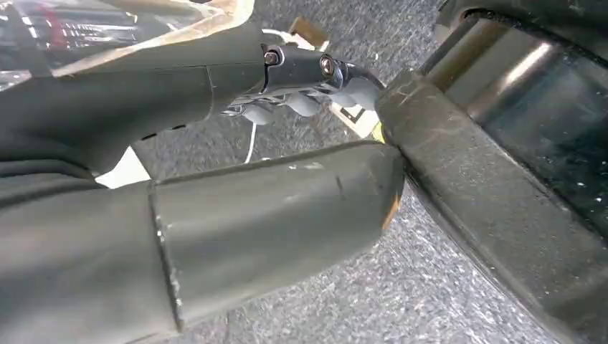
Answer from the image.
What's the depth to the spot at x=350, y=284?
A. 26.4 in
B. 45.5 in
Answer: A
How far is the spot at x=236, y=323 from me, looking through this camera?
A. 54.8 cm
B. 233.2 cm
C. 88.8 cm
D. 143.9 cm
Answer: C
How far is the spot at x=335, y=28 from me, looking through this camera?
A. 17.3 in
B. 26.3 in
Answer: B
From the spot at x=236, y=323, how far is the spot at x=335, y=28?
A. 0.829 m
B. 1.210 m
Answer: A
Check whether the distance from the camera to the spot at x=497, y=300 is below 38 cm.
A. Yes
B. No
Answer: B
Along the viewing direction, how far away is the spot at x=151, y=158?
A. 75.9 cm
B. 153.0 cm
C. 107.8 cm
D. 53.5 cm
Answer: C
